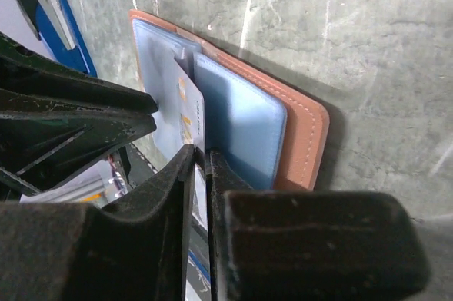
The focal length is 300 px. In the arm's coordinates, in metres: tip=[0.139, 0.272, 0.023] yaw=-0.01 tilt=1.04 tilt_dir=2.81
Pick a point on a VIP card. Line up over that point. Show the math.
VIP card: at (190, 113)
Spot straight below the gripper: (228, 139)
Offset right in the picture ≈ -0.012 m
Offset up in the picture ≈ 0.015 m
Picture right, in the arm's axes = (cos(yaw), sin(yaw)) = (cos(-0.01), sin(-0.01)) = (1.000, -0.010)
Picture up, in the arm's axes = (-sin(yaw), cos(yaw)) = (0.010, 1.000)
Move = offset right × picture right + offset up × picture up = -0.012 × (1.000, -0.010) + 0.015 × (0.010, 1.000) = (-0.012, 0.015) m
Goal = tip + move = (0.139, 0.272) + (-0.012, 0.015) = (0.127, 0.287) m
Length of the move = √((-0.012)² + 0.015²) = 0.019 m
Lined up before moving (within 0.02 m)? 0.019 < 0.02, so yes
